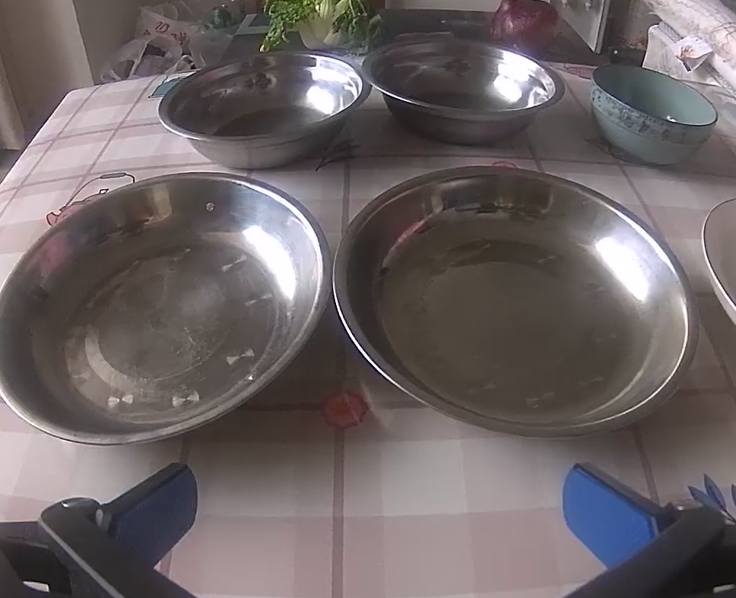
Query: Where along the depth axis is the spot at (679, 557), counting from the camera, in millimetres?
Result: The camera is 70mm from the spot at (679, 557).
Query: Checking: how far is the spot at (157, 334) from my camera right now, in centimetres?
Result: Around 30.7cm.
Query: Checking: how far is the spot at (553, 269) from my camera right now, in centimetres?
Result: Roughly 33.8cm.
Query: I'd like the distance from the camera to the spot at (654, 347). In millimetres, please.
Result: The depth is 276mm.
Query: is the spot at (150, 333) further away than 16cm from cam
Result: yes
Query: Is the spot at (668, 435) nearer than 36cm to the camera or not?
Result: yes
